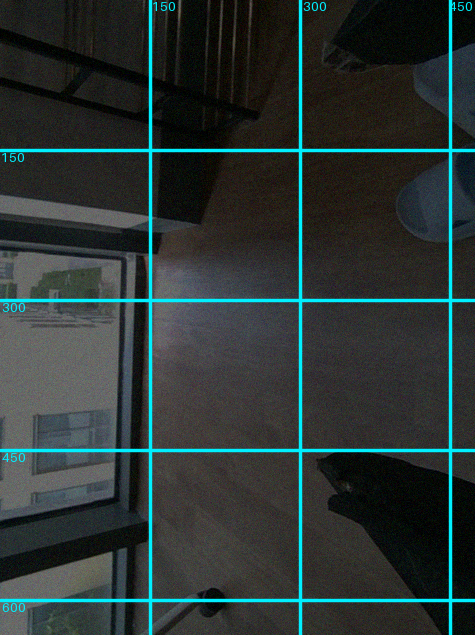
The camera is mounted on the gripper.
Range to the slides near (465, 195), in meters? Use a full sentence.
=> Along the camera's viewing axis, the slides near (465, 195) are 0.495 metres out.
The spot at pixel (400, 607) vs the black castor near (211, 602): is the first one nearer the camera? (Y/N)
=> Y
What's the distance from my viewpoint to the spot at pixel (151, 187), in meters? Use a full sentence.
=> From where the picture was taken, the spot at pixel (151, 187) is about 1.086 metres away.
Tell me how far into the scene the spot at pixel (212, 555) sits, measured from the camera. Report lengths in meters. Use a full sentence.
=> The estimated depth of the spot at pixel (212, 555) from the camera is 1.118 metres.
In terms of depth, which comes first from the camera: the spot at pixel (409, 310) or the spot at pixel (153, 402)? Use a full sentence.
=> Comparing the spot at pixel (409, 310) and the spot at pixel (153, 402), the smaller distance from the camera belongs to the spot at pixel (409, 310).
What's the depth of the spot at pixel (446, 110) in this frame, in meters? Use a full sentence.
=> In this image, the depth of the spot at pixel (446, 110) is roughly 0.526 metres.
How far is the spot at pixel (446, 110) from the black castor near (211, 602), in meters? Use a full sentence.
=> Between the spot at pixel (446, 110) and the black castor near (211, 602), the distance is 1.076 metres.
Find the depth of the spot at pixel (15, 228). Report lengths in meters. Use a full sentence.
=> From the viewpoint of this photo, the spot at pixel (15, 228) is 1.144 metres away.
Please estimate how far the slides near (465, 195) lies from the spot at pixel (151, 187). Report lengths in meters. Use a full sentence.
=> The direct distance between the slides near (465, 195) and the spot at pixel (151, 187) works out to 0.759 metres.
